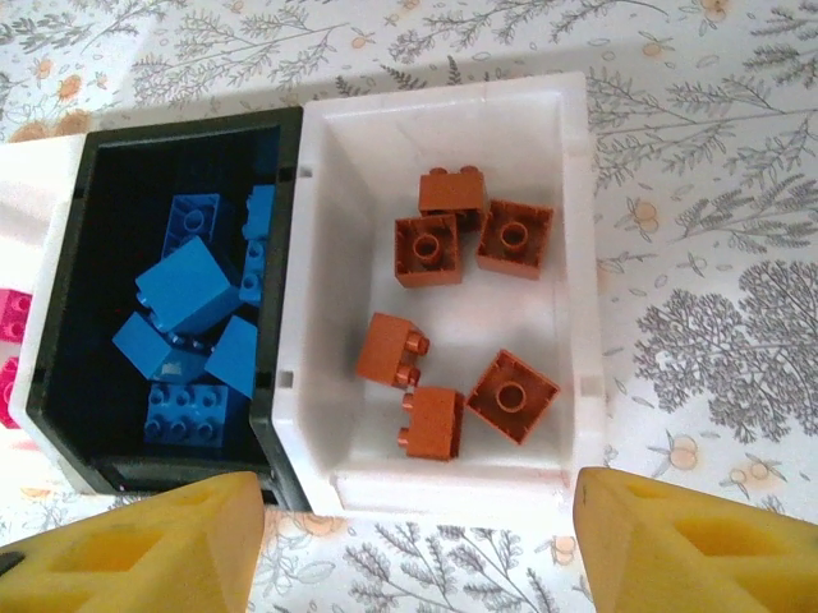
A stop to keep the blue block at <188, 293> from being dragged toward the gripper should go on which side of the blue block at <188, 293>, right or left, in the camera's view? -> right
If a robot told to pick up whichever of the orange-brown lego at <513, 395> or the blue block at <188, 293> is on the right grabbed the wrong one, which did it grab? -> the blue block
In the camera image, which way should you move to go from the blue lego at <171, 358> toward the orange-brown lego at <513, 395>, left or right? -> right
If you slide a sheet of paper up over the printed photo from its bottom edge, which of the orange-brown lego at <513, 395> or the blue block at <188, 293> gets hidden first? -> the orange-brown lego
